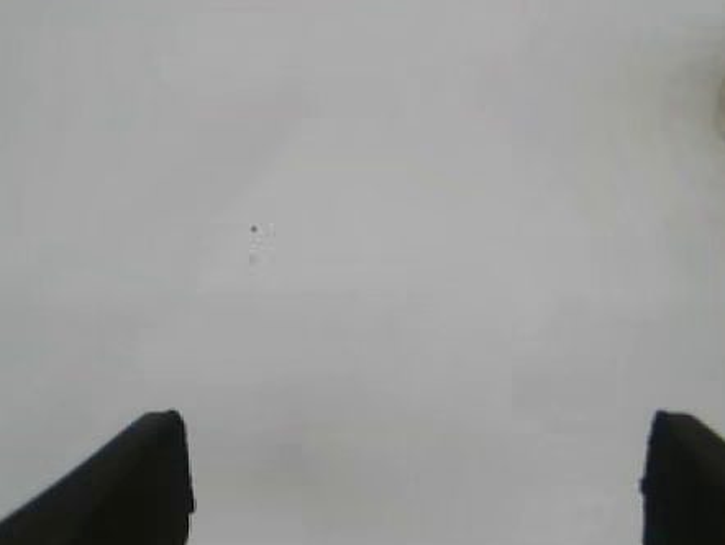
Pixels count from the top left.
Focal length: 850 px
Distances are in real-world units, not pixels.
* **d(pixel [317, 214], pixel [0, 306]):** 16 centimetres
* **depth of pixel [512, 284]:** 40 centimetres
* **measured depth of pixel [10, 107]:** 49 centimetres
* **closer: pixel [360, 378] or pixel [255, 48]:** Pixel [360, 378]
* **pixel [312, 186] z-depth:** 45 centimetres
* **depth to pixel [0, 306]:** 41 centimetres
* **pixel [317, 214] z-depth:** 44 centimetres
